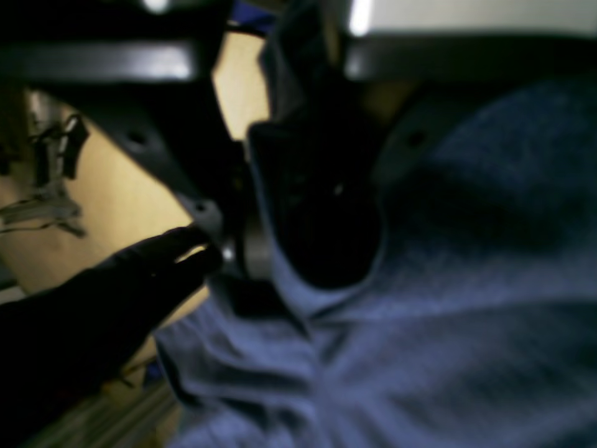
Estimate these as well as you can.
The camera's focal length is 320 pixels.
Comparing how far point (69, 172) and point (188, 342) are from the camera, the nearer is point (188, 342).
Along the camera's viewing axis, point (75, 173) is 179 cm out.
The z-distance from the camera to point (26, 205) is 176 cm.
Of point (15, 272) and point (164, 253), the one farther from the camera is point (15, 272).
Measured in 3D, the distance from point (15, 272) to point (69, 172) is 151 cm.
